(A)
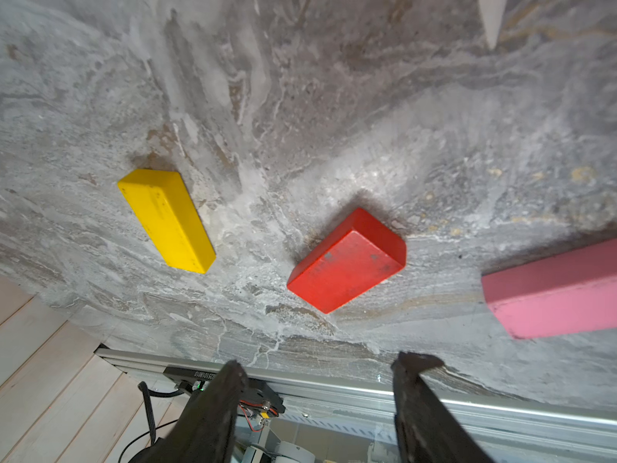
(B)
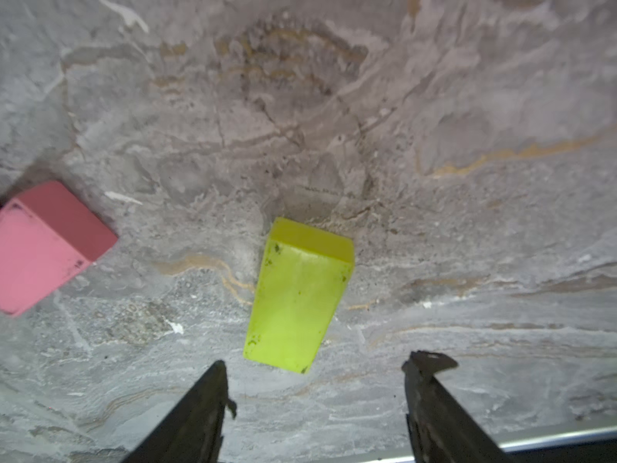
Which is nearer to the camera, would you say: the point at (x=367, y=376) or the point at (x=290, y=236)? The point at (x=290, y=236)
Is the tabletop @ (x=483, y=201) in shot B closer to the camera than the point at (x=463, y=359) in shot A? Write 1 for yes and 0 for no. 1
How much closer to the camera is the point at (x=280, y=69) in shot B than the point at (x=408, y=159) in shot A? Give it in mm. 21 millimeters
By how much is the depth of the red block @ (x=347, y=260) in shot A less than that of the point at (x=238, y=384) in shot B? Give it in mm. 34 millimeters
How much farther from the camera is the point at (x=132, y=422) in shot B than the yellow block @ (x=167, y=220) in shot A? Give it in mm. 48 millimeters
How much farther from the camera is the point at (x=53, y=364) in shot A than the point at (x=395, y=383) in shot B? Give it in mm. 319 millimeters
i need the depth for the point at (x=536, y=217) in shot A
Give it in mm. 91 millimeters
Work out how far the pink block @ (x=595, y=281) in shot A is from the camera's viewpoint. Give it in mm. 84 millimeters
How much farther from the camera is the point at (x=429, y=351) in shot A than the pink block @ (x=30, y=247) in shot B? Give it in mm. 74 millimeters
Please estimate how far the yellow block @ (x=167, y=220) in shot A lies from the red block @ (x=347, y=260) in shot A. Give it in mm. 94 millimeters
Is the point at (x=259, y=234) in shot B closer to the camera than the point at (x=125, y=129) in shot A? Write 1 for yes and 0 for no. 1
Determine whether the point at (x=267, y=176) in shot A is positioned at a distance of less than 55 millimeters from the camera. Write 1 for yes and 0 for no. 0
